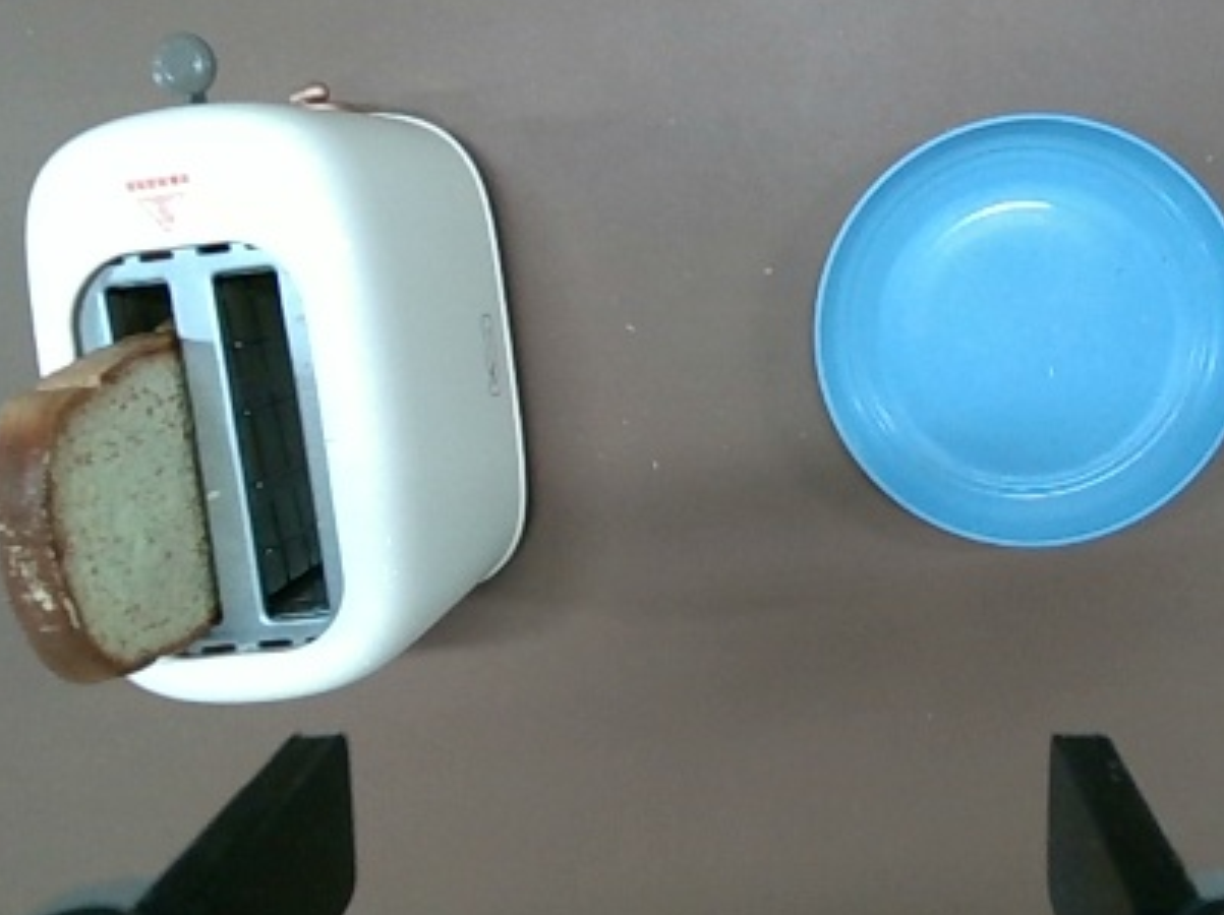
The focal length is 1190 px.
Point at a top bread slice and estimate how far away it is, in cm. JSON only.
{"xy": [93, 474], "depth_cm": 37.4}
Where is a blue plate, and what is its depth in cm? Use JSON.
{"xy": [1036, 321], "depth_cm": 55.1}
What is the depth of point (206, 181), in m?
0.413
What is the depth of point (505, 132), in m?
0.566
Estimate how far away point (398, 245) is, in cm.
44.8
